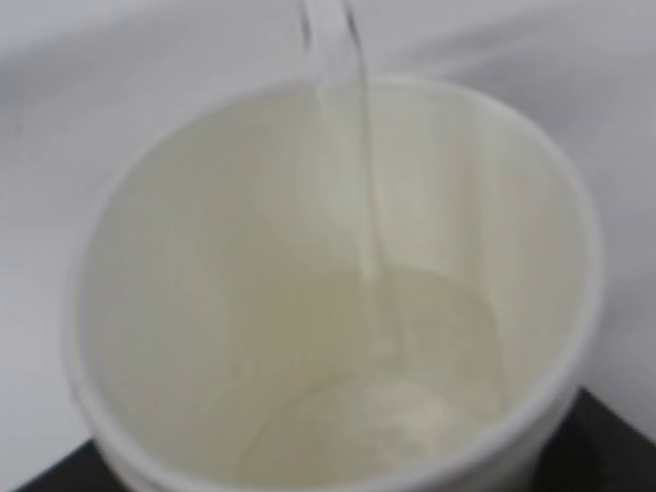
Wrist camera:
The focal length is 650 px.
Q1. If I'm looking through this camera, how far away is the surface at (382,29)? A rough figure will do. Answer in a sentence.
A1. In this image, the depth of the surface at (382,29) is roughly 37 centimetres.

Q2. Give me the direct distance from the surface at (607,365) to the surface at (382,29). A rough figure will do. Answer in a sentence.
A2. The direct distance between the surface at (607,365) and the surface at (382,29) works out to 24 centimetres.

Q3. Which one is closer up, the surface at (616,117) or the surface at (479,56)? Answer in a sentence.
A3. Looking at the surface at (616,117) and the surface at (479,56), the camera sits closer to the surface at (616,117).

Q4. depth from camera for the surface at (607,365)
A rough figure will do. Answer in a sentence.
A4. From where the picture was taken, the surface at (607,365) is about 19 centimetres away.

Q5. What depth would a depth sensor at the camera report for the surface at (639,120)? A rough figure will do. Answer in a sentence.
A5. From where the picture was taken, the surface at (639,120) is about 27 centimetres away.

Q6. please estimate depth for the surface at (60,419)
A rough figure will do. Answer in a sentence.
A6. Judging by eye, the surface at (60,419) is 21 centimetres from the camera.

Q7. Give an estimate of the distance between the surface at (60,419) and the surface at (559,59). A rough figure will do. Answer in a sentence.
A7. The distance separating the surface at (60,419) and the surface at (559,59) is roughly 27 centimetres.

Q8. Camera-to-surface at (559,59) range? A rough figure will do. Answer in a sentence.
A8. From where the picture was taken, the surface at (559,59) is about 31 centimetres away.

